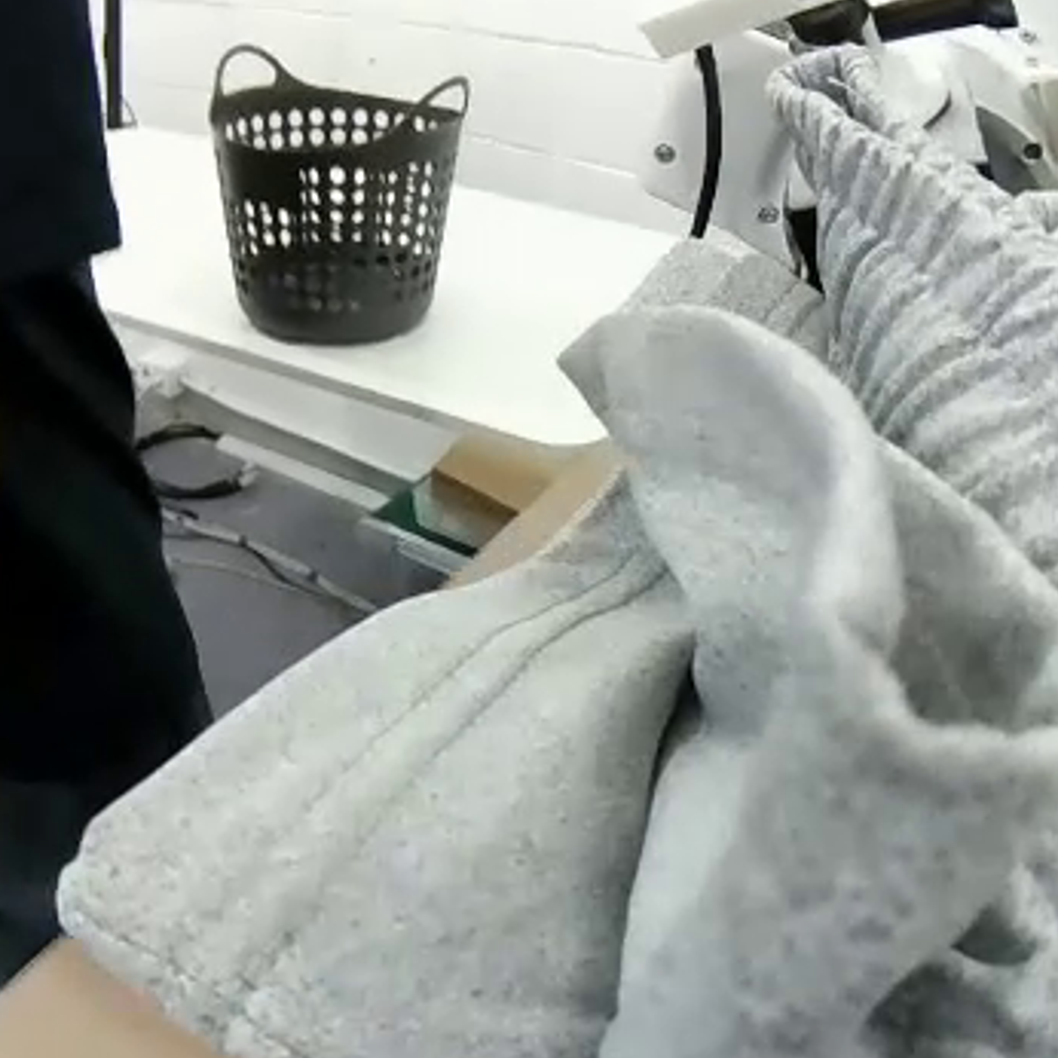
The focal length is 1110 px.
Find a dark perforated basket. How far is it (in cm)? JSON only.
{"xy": [331, 172], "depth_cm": 90.9}
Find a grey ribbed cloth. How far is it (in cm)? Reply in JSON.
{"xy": [921, 821], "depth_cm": 6.6}
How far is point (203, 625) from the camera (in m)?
1.98
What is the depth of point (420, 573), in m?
2.11
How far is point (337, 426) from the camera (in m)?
2.35
